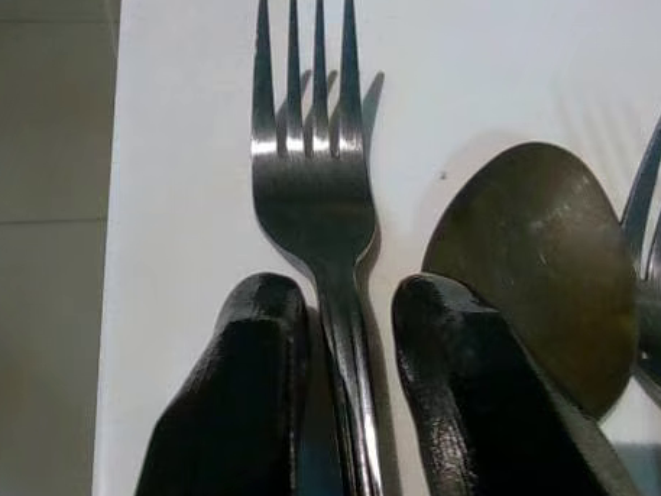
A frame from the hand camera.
Operator: What's the depth to the spot at (258, 276)? Reply in plain English.
Robot: Depth: 0.10 m.
Operator: Is the spot at (399, 87) more than 0.1 m from where the picture was taken?
Robot: Yes
Operator: Taking the spot at (537, 388) as the reference, how far behind it is the spot at (430, 12) in depth? Reply in plain English.
Robot: It's 0.09 m farther away.
Operator: Estimate the true distance between the spot at (491, 310) and the spot at (399, 87). Reply in plain English.
Robot: Just about 0.08 m.
Operator: How much distance separates the camera from the spot at (511, 349)? Reply in plain English.
Robot: Around 0.07 m.
